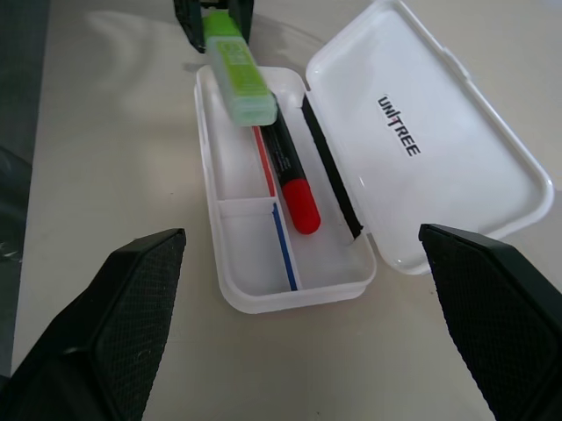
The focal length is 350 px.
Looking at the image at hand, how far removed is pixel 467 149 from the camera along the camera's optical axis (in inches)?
7.15

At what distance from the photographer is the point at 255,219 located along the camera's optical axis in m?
0.218

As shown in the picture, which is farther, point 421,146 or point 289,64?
point 289,64

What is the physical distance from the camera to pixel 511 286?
65 mm

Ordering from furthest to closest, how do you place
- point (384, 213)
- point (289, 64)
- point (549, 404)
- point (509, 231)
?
point (289, 64) > point (384, 213) > point (509, 231) > point (549, 404)

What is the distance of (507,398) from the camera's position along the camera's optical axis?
6.4 cm

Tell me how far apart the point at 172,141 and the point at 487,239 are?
20.9 centimetres

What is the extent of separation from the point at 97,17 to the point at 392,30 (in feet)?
0.854

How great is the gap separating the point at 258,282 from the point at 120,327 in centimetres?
13.4

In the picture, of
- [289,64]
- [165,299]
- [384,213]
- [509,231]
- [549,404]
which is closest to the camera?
[549,404]

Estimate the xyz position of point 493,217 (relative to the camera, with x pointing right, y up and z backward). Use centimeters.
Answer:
(10.4, -0.3, -16.4)

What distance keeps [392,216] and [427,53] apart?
10.4 centimetres

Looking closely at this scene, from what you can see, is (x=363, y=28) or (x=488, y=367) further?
(x=363, y=28)

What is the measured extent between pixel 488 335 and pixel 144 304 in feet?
0.231

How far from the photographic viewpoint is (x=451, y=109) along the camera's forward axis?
193mm

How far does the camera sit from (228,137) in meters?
0.255

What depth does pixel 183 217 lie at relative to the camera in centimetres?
20.9

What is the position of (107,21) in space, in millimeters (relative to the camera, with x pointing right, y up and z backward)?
(-153, 172, -311)

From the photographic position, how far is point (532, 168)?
0.517ft

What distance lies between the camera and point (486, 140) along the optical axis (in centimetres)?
17.6

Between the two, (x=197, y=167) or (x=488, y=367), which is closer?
(x=488, y=367)

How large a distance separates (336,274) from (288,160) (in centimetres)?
7.9

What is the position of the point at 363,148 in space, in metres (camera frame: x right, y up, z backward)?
(0.058, 0.041, -0.232)
